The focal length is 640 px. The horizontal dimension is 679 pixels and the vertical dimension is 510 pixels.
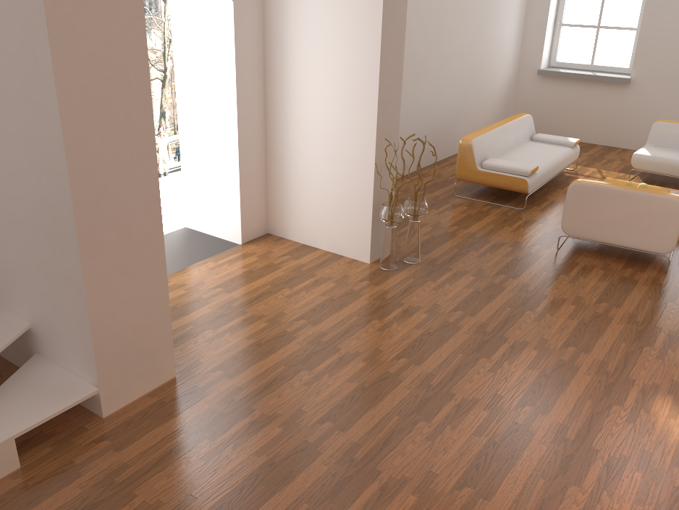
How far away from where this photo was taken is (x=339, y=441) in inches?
129

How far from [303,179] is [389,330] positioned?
176 centimetres

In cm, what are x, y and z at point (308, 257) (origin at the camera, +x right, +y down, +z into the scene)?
(-26, 2, 544)

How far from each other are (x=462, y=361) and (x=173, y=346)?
1755mm

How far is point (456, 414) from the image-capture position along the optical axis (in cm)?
350

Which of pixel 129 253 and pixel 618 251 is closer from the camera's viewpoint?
pixel 129 253

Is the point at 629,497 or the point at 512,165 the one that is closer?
the point at 629,497

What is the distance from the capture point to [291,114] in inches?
211

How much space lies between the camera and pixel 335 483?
9.81 ft

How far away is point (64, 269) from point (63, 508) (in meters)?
1.10

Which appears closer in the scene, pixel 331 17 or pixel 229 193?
pixel 331 17

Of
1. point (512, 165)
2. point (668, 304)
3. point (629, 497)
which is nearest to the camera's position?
point (629, 497)

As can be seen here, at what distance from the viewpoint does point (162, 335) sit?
3587mm

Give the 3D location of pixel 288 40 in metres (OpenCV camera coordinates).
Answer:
(-0.41, -1.71, 5.14)

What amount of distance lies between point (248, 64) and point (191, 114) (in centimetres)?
72

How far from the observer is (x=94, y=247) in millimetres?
3072

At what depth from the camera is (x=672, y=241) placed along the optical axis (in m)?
5.20

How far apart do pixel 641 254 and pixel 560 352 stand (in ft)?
6.94

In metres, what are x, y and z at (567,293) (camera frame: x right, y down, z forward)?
(1.75, 0.30, 4.93)

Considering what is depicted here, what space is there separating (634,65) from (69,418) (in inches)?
345

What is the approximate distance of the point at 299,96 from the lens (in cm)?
525

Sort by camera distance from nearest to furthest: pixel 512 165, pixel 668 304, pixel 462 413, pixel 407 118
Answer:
pixel 462 413 < pixel 668 304 < pixel 512 165 < pixel 407 118

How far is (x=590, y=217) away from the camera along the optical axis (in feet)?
17.9
